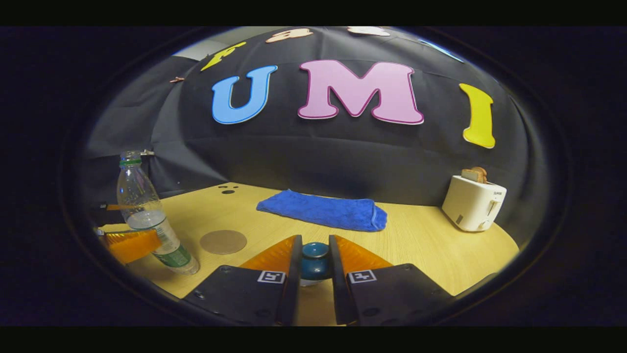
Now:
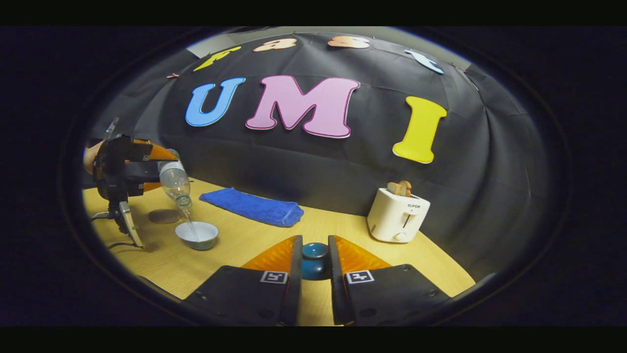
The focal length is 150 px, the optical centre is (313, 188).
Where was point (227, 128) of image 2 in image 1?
[273, 122]
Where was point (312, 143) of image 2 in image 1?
[384, 132]
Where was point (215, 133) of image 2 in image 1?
[258, 129]
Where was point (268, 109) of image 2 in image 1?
[322, 95]
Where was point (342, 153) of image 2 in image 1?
[417, 141]
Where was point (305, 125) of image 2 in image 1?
[374, 111]
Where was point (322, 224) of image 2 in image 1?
[406, 221]
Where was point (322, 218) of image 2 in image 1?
[403, 215]
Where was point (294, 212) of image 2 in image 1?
[378, 211]
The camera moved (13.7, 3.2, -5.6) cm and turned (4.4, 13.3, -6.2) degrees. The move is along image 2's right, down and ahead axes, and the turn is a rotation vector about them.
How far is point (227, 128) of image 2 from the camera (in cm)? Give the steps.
Match in image 1: (273, 122)
Lens distortion: too large to triangulate
Estimated depth ≈ 47.1 cm
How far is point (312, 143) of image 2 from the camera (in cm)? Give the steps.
Match in image 1: (384, 132)
Lens distortion: too large to triangulate
Estimated depth ≈ 46.7 cm
